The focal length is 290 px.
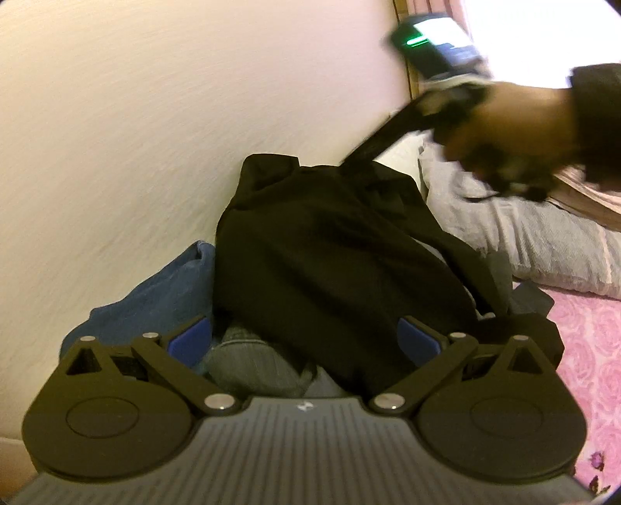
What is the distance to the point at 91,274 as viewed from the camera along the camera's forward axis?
1.007 feet

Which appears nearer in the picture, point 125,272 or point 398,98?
point 125,272

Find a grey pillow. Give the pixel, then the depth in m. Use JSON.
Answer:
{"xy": [536, 233], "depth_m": 0.592}

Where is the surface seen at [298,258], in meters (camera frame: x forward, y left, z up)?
(0.263, 0.009, 0.002)

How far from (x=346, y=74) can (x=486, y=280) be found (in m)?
0.780

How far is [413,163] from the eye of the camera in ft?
2.701

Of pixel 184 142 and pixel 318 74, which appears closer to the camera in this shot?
pixel 184 142

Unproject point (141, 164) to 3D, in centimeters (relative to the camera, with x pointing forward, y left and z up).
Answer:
(34.9, 23.5, 13.5)

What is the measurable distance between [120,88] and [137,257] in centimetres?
24.5

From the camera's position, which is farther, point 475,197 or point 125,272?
point 475,197

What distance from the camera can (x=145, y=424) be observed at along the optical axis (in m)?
0.050

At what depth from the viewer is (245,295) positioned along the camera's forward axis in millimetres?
240

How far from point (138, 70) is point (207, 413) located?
1.467ft

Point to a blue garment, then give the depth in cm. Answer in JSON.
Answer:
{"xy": [155, 295], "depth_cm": 23.8}

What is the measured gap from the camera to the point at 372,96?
103.7 centimetres

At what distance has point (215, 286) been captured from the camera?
9.96 inches

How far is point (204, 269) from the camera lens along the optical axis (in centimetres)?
26.1

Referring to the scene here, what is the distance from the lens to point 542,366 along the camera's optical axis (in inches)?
2.52

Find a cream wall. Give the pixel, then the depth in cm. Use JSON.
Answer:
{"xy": [155, 117], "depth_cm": 35.0}

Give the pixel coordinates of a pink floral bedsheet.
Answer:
(590, 350)

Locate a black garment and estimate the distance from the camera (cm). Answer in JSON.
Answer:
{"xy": [330, 249], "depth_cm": 28.9}

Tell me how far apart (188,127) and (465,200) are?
2.257ft
